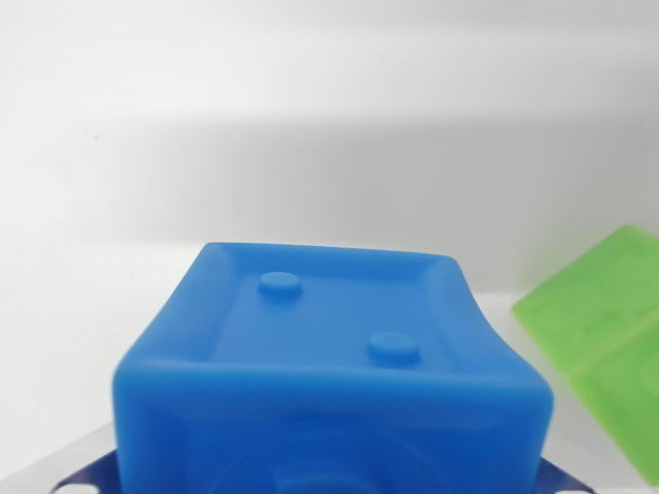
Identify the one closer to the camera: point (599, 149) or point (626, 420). point (626, 420)
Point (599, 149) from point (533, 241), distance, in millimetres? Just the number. 39
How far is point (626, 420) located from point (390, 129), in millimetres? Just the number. 120
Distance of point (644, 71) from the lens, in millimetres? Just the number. 178
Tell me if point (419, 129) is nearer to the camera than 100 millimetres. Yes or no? no
